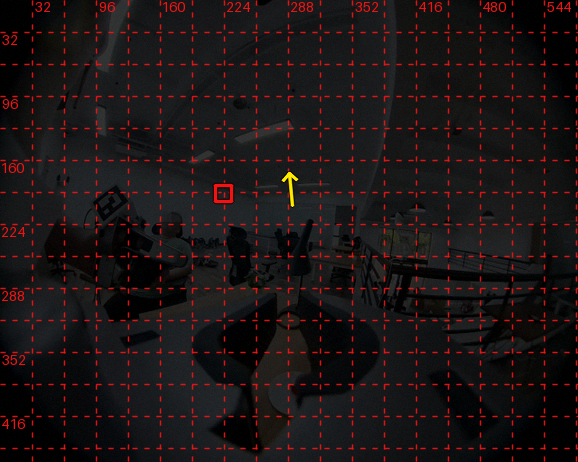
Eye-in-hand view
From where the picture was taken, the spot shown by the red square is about 5.62 m away.
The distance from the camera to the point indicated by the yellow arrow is 5.82 m.
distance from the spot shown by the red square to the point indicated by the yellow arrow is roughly 3.10 m
